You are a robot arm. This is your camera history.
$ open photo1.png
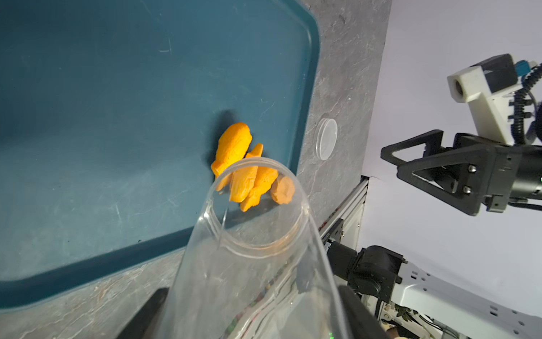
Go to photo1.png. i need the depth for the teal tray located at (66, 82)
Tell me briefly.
11.2 cm, roughly.
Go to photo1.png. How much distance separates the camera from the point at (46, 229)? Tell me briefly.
Looks like 12.0 cm.
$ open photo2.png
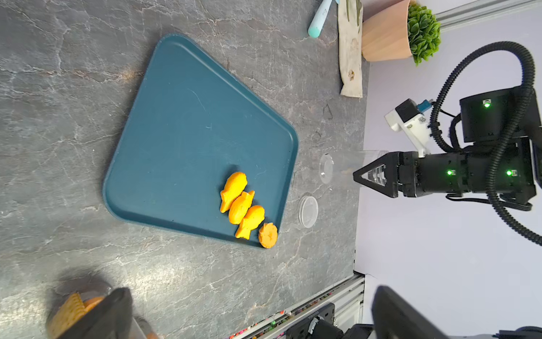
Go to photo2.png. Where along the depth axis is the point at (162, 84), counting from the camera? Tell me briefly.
About 27.9 cm from the camera.
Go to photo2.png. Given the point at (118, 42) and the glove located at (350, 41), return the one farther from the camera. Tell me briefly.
The glove located at (350, 41) is farther.
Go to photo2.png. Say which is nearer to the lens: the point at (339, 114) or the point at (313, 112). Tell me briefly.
Pretty sure it's the point at (313, 112).
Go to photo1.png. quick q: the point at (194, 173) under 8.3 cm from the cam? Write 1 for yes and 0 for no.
0
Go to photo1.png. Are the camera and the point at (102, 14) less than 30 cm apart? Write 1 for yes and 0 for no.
1
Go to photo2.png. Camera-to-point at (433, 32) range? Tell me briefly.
That's 63.8 cm.
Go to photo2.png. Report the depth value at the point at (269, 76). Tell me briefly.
I'd say 42.8 cm.
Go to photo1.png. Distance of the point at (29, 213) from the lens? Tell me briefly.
Approximately 11.2 cm.
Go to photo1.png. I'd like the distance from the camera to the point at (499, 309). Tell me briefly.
Looks like 40.0 cm.
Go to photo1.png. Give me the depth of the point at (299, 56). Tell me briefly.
It's about 28.3 cm away.
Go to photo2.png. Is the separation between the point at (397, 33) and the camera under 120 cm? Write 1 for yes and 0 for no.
1
